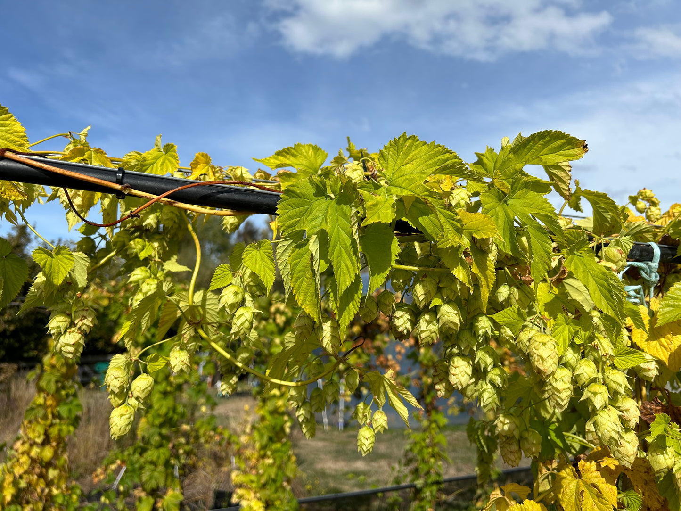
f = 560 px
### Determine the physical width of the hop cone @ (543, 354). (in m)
0.028 metres

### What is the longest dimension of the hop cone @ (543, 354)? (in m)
0.043 metres

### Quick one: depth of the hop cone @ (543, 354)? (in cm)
55.8 centimetres

